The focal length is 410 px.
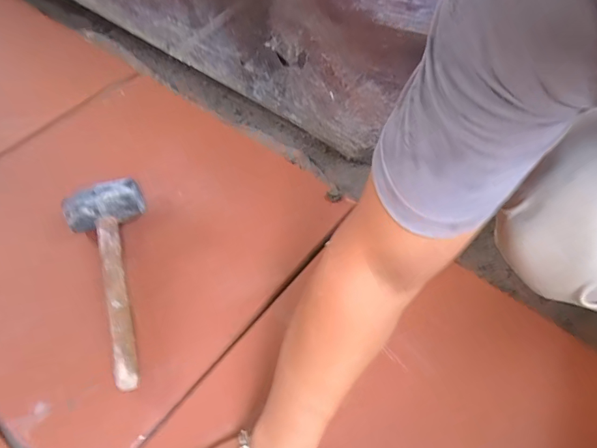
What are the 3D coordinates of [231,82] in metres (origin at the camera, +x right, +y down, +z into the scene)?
(-0.118, -0.248, 0.714)

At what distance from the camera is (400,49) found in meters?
0.518

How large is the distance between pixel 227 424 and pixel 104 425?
0.439 ft

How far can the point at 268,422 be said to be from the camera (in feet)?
1.231

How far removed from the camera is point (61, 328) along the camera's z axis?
521 mm

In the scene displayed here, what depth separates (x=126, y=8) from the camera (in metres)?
0.747

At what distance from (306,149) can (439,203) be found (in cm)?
48.5

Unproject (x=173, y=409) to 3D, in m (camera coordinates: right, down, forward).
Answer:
(-0.139, 0.206, 0.453)

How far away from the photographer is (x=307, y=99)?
2.220ft

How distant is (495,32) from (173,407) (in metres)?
0.457

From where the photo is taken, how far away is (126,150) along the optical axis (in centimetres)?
66.4

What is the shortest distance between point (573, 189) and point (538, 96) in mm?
105

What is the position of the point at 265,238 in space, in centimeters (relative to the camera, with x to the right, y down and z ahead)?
(-4.8, 2.0, 59.6)

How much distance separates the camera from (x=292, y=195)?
64.8cm

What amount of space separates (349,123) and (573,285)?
1.456 feet

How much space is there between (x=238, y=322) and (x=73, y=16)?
103.4 cm

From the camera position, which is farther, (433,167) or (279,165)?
(279,165)

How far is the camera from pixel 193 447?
429 mm

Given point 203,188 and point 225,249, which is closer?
point 225,249

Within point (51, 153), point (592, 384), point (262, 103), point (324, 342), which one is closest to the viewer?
point (324, 342)

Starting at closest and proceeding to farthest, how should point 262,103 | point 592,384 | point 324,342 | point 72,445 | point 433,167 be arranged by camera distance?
point 433,167, point 324,342, point 72,445, point 592,384, point 262,103

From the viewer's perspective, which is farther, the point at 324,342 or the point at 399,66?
the point at 399,66

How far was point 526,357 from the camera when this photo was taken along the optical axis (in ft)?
1.796
